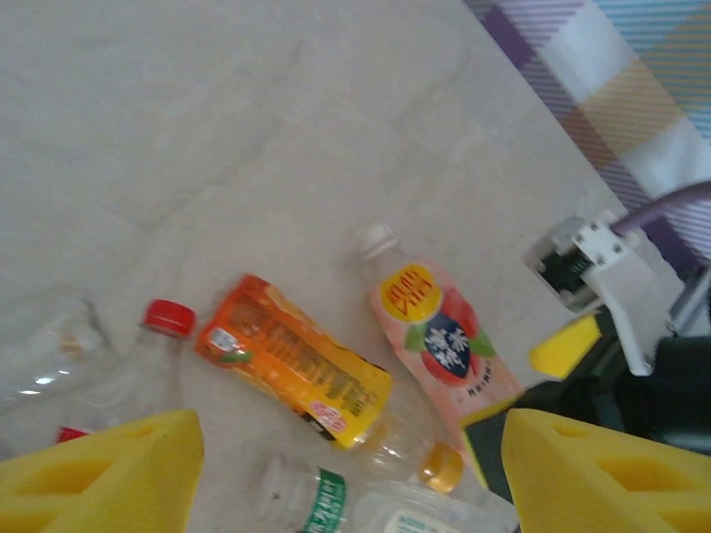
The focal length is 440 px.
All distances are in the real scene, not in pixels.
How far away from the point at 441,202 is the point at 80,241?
12.06 inches

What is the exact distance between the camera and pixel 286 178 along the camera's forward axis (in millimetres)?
373

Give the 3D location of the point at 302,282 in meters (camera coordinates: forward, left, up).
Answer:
(0.349, 0.037, -0.012)

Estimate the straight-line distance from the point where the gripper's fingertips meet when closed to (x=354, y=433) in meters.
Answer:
0.192

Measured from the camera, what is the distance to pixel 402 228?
15.71 inches

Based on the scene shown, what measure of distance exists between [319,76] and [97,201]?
0.762 feet

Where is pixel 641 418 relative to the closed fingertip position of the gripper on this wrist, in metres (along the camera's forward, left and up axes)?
(0.109, -0.136, -0.035)

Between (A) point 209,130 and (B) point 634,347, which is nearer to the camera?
(B) point 634,347

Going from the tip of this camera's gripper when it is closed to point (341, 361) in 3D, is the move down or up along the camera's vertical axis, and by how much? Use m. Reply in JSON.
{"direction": "down", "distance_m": 0.025}

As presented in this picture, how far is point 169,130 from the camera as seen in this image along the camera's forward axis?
1.150 feet

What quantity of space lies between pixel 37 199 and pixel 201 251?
11.6 centimetres

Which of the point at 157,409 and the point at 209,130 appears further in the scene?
the point at 209,130

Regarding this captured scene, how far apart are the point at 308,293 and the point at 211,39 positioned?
24.9 cm

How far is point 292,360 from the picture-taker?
268 millimetres

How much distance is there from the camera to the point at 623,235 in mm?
210

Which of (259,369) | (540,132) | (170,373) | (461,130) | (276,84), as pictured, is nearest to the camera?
(259,369)

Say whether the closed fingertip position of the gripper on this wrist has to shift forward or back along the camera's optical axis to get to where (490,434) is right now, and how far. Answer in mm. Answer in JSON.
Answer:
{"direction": "forward", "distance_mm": 121}

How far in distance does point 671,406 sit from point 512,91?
425mm

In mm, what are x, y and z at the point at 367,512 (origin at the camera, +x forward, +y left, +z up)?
(266, -11, -150)

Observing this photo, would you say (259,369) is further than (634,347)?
Yes

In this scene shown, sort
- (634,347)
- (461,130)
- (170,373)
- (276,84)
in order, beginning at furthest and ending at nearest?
(461,130), (276,84), (170,373), (634,347)

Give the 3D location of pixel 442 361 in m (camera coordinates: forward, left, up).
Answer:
(0.310, -0.066, -0.066)

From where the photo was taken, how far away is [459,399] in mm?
311

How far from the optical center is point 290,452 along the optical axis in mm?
307

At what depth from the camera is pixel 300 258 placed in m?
0.355

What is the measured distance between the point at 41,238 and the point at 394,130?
31.2 cm

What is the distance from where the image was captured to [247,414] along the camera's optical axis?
305 millimetres
